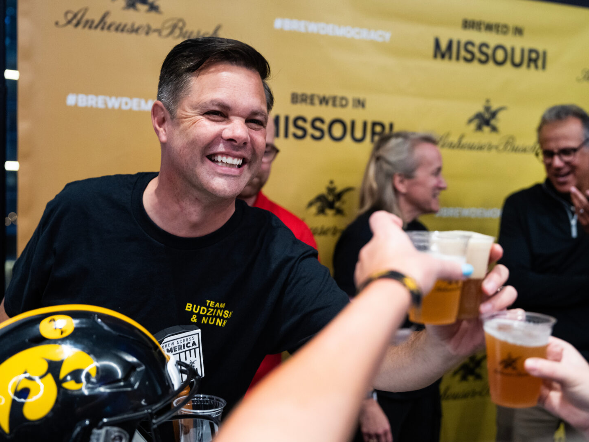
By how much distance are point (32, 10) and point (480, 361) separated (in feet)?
11.9

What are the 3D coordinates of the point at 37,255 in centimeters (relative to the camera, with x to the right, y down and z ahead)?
(-84, 12, 162)

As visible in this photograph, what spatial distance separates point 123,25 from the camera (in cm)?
271

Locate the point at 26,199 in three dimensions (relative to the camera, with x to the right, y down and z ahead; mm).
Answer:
(-1427, -116, 2616)

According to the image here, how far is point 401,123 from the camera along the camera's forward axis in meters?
3.34

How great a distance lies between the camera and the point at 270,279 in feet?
5.44

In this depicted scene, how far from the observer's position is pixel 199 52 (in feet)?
5.54

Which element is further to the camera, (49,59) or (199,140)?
(49,59)

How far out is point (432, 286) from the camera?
3.25 ft

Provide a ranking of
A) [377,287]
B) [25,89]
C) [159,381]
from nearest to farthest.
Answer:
1. [377,287]
2. [159,381]
3. [25,89]

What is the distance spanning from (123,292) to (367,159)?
2.12 metres

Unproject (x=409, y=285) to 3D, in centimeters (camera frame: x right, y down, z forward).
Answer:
(20, 11, 84)

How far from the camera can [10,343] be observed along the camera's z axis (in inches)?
40.1

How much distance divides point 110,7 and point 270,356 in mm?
2046

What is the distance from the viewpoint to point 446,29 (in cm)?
336

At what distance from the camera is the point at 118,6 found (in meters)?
2.70

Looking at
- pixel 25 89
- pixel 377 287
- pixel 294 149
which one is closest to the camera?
pixel 377 287

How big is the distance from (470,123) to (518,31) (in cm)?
75

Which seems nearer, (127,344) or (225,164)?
(127,344)

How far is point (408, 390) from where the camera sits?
4.54ft

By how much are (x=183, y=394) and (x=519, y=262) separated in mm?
2311

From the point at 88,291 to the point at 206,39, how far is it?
0.94m

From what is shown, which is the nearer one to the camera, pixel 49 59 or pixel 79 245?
pixel 79 245
